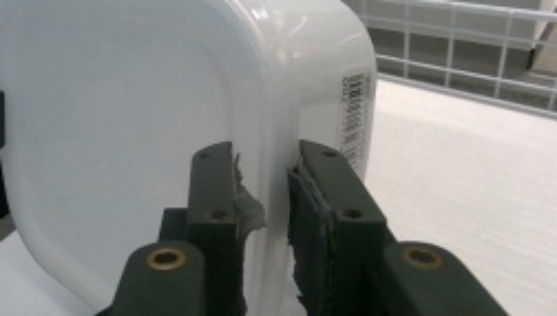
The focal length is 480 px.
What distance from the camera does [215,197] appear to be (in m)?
0.081

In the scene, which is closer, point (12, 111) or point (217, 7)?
point (217, 7)

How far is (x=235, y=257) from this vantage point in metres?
0.074

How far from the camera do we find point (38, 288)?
1.524 feet

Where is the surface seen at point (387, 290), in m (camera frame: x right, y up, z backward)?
(0.014, -0.018, -0.067)

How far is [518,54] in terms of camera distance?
1.835 metres

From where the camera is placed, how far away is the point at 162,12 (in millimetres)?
117

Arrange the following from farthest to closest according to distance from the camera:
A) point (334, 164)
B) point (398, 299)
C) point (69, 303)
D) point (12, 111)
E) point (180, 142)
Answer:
point (69, 303)
point (12, 111)
point (180, 142)
point (334, 164)
point (398, 299)

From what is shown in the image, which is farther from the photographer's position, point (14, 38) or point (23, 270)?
point (23, 270)

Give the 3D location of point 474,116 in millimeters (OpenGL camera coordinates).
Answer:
(102, 22, -266)

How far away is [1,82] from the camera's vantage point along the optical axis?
17.3 cm

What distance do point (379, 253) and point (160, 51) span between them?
3.17 inches

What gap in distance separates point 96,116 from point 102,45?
0.027m

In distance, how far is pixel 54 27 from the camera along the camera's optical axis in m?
0.153

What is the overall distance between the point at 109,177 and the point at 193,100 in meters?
0.058

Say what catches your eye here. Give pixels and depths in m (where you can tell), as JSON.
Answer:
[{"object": "wire basket", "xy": [518, 32]}, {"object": "container", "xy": [120, 98], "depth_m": 0.148}]

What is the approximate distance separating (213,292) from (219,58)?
0.184 ft

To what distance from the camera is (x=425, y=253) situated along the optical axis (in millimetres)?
72
